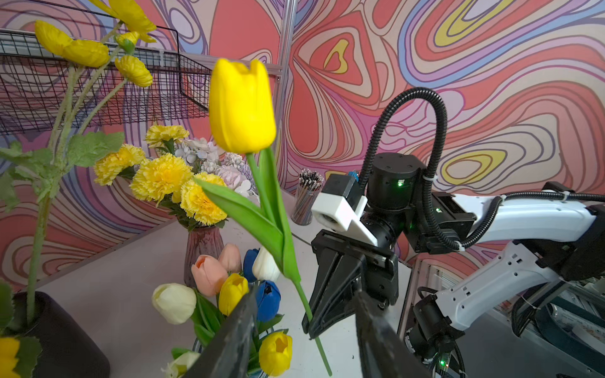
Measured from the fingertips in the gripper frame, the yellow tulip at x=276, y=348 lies 3 centimeters left, 13 centimeters down and 5 centimeters forward.
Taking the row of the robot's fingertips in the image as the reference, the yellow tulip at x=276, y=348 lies below it.
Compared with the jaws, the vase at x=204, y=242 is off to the left.
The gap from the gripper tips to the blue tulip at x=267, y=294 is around 14 centimeters.
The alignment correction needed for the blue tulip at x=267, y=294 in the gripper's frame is 4 centimeters left and 10 centimeters down.
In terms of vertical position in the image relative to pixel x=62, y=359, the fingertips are further up.
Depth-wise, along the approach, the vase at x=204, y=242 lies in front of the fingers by 29 centimeters.
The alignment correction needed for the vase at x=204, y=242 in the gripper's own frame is 21 centimeters left and 22 centimeters down.
